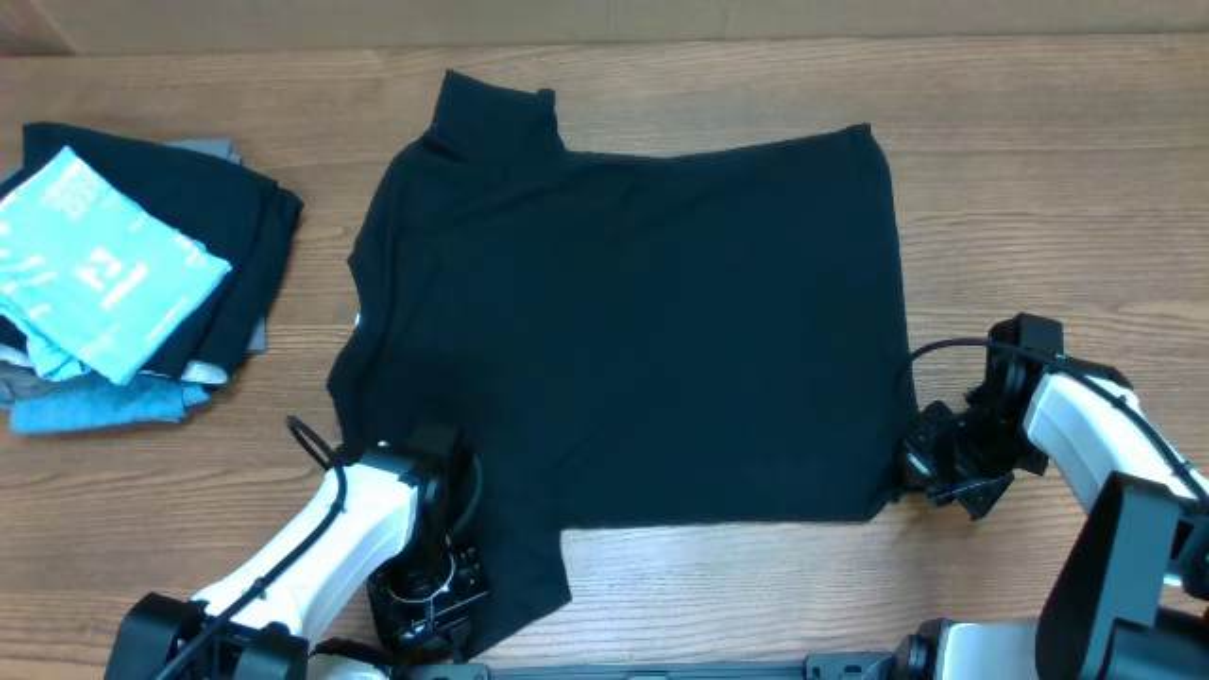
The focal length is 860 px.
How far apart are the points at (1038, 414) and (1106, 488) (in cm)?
16.4
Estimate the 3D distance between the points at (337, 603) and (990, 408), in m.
0.507
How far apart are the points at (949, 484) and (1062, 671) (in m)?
0.340
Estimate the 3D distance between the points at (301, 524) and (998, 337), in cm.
59.6
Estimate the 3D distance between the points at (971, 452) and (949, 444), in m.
0.030
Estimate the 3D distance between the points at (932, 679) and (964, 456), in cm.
19.2
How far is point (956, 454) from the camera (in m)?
0.767
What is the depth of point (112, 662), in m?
0.427
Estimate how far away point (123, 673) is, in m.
0.426
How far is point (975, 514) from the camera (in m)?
0.787
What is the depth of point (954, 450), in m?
0.769
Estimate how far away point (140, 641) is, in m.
0.428
